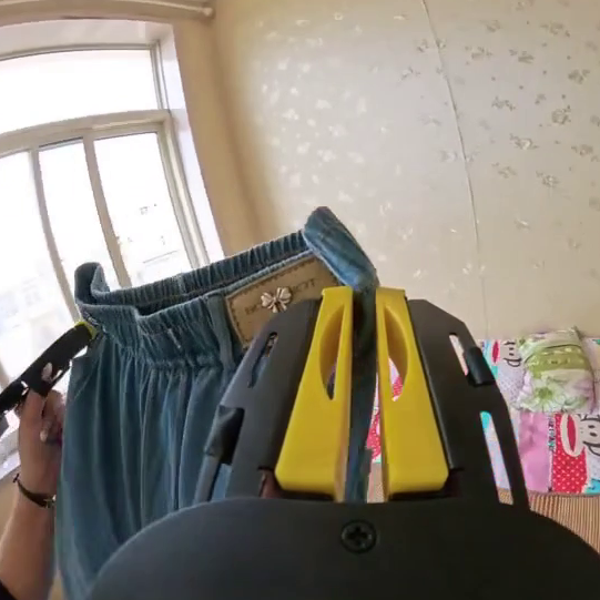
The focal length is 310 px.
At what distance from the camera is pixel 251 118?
1.631 metres

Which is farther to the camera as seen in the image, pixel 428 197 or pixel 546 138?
pixel 428 197

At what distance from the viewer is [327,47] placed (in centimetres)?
119.8

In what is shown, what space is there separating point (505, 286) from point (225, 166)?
1653mm

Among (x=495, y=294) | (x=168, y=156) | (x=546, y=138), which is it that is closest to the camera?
(x=546, y=138)

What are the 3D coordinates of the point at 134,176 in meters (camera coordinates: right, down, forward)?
(-0.968, -0.684, 1.592)

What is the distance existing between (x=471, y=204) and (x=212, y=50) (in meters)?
1.871

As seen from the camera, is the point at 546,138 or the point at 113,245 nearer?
the point at 546,138

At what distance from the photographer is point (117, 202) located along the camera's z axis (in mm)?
1515

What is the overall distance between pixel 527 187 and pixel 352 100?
865 millimetres

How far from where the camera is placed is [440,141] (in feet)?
3.538

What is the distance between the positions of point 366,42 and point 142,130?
4.409 ft

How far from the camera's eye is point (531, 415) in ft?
2.579

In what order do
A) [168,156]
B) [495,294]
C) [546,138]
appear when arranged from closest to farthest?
[546,138], [495,294], [168,156]

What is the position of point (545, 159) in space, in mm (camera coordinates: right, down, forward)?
(893, -540, 844)

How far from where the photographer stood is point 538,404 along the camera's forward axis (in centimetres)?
79.7

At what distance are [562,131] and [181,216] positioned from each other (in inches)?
76.17

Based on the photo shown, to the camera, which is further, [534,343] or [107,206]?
[107,206]

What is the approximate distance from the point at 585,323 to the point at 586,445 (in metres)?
0.609

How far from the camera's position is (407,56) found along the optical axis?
1.008 m

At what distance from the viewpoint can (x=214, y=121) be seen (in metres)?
1.702

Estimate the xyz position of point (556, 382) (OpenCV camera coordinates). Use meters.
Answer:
(0.864, 0.291, 0.799)

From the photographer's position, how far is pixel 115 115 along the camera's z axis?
1460mm
